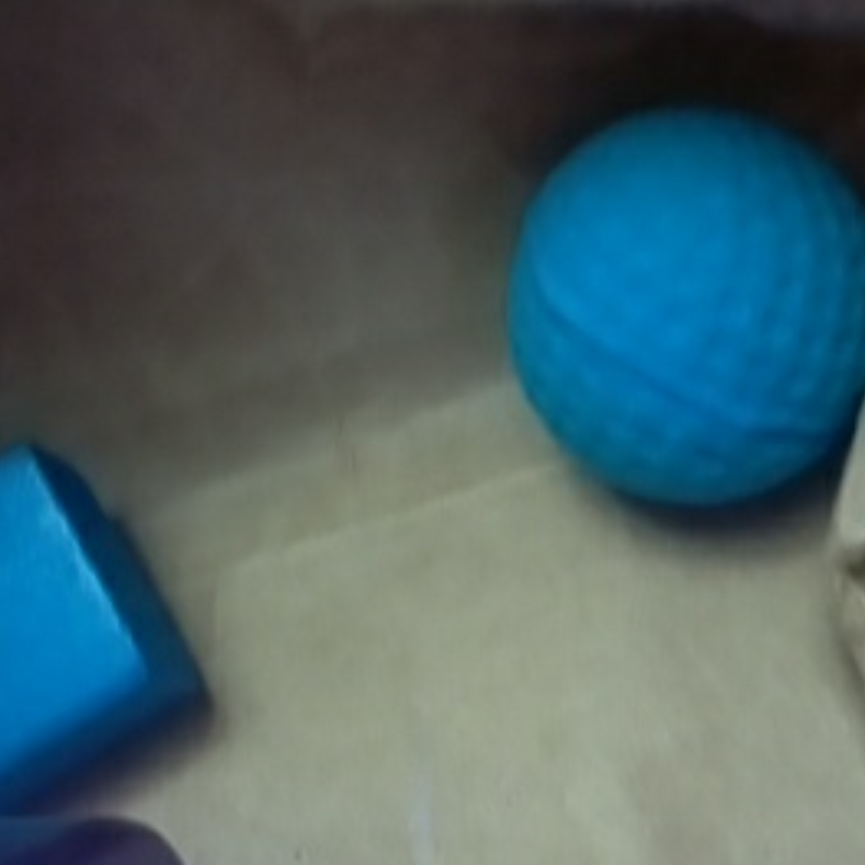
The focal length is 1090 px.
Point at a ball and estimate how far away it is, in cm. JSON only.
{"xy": [695, 281], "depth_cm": 9.8}
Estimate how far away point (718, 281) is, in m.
0.098
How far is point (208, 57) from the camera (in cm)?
10.4
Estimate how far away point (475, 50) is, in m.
0.107
